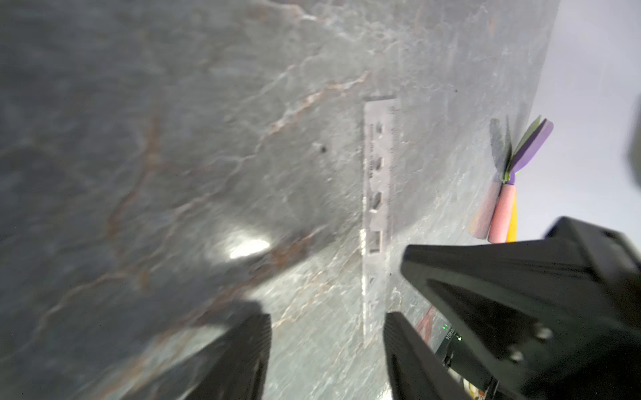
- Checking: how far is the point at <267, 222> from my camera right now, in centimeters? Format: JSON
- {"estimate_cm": 8.5}
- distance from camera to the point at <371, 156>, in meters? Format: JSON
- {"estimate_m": 0.119}
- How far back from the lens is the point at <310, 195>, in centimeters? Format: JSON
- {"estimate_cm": 9.7}
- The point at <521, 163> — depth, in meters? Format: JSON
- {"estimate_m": 0.364}
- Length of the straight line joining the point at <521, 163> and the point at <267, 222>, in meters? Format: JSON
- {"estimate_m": 0.445}
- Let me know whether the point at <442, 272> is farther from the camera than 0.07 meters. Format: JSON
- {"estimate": true}
